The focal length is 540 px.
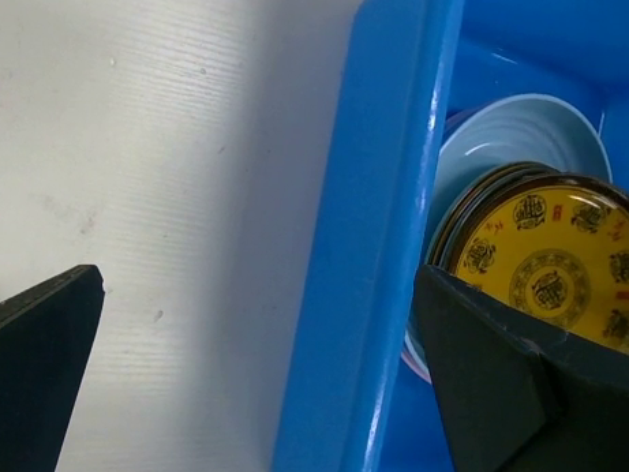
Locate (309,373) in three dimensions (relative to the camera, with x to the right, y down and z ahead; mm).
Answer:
(-3, 76, 301)

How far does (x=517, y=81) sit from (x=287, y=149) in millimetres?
192

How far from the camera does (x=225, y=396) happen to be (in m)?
0.323

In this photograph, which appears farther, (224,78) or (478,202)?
(478,202)

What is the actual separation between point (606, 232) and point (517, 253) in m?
0.061

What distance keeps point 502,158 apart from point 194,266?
0.677 feet

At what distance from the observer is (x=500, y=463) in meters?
0.098

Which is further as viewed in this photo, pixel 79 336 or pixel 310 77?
pixel 310 77

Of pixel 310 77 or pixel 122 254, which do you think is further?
pixel 310 77

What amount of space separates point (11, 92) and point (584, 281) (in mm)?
358

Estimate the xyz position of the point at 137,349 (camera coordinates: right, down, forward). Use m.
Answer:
(-0.099, 0.064, 0.295)

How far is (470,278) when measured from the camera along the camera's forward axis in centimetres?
34.0

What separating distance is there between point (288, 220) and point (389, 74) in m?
0.115

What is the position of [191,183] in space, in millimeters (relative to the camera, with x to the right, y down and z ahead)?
(-69, -30, 297)

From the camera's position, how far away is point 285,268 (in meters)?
0.330

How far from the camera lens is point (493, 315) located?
0.106 meters

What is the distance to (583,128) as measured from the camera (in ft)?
1.179

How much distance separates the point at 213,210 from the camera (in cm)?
30.5

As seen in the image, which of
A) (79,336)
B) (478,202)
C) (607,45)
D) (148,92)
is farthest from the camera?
(607,45)

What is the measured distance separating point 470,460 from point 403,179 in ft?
0.407

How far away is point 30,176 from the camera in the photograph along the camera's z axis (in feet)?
0.853

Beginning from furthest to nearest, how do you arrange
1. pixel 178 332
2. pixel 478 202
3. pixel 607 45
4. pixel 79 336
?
pixel 607 45
pixel 478 202
pixel 178 332
pixel 79 336

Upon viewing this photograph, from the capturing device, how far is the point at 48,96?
259mm
